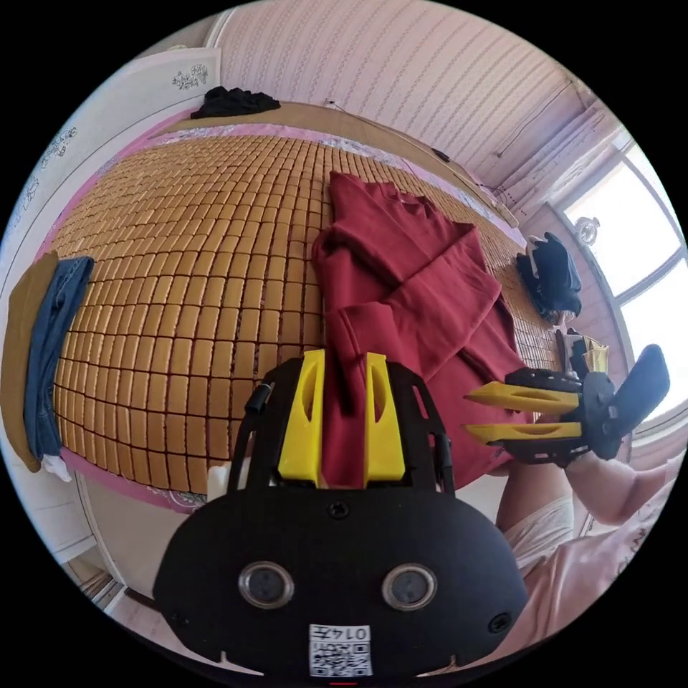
the spot at pixel [391, 241]-the spot at pixel [251, 271] closer to camera: spot at pixel [251, 271]
the spot at pixel [193, 276] camera depth (millimeters): 182
the spot at pixel [427, 340] camera distance (millimeters): 243
the spot at pixel [466, 368] depth (from camera) (millimeters): 266
measured depth of the spot at pixel [344, 263] (millimeters): 234
